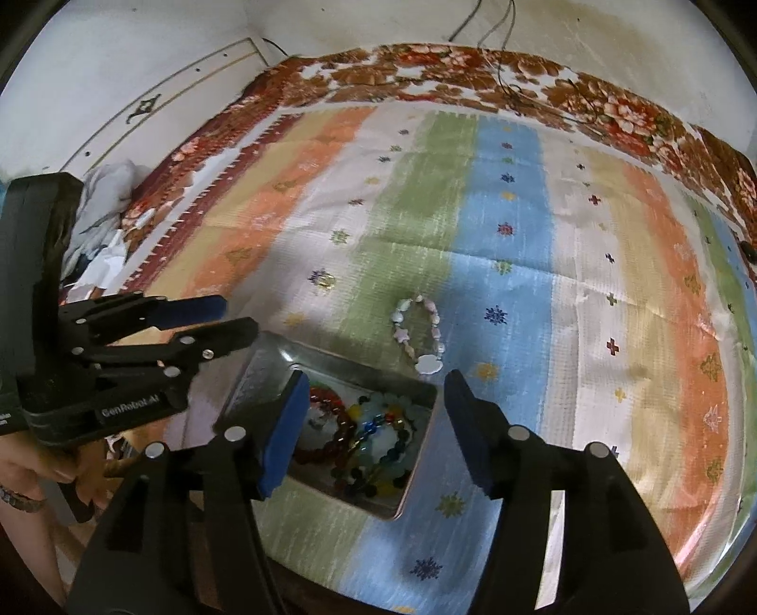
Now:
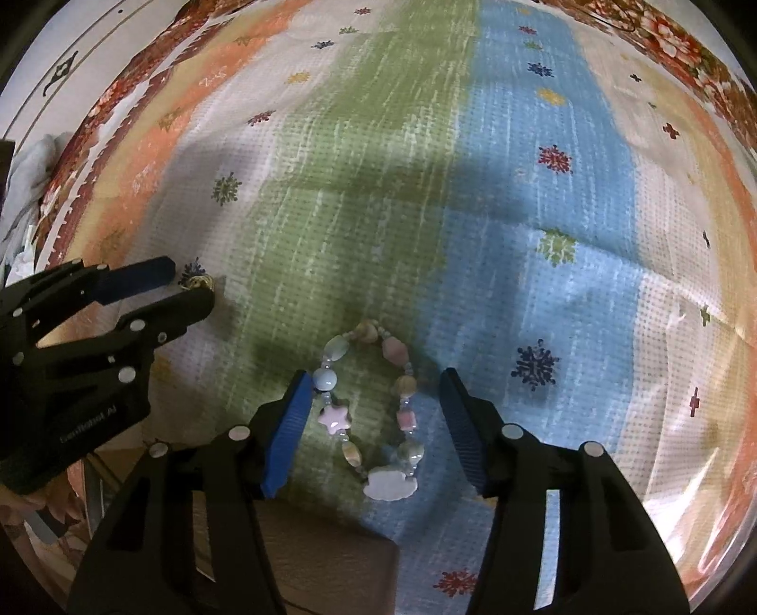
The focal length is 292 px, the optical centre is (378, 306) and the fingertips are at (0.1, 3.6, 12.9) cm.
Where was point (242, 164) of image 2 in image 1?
[350, 226]
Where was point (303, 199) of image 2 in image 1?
[386, 246]
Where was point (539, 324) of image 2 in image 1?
[495, 299]
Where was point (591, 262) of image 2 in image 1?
[521, 272]
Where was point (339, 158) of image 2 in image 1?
[402, 229]
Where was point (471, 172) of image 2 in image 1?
[463, 237]
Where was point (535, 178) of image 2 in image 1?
[494, 238]
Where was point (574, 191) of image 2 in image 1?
[514, 242]
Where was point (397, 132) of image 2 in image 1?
[429, 219]
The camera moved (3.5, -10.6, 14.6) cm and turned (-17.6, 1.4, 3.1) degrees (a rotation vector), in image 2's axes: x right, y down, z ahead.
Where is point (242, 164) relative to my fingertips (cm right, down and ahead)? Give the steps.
In image 1: (350, 226)
Lens distortion: too large to triangulate
Depth: about 15.6 cm
Right of the camera: about -8.7 cm
Down from the camera: about -9.1 cm
From the fingertips = (right, down, depth) - fingertips = (-8.7, -9.1, 15.6) - (0.1, 3.6, 12.9) = (-8.8, -12.7, 2.7) cm
Between the fingers? no
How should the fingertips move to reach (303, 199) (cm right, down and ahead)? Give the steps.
In image 1: (386, 246)
Lens distortion: too large to triangulate
Depth: about 14.4 cm
Right of the camera: about -4.0 cm
Down from the camera: about -5.7 cm
From the fingertips = (right, down, depth) - fingertips = (-4.0, -5.7, 14.4) - (0.1, 3.6, 12.9) = (-4.1, -9.3, 1.5) cm
Between the fingers? no
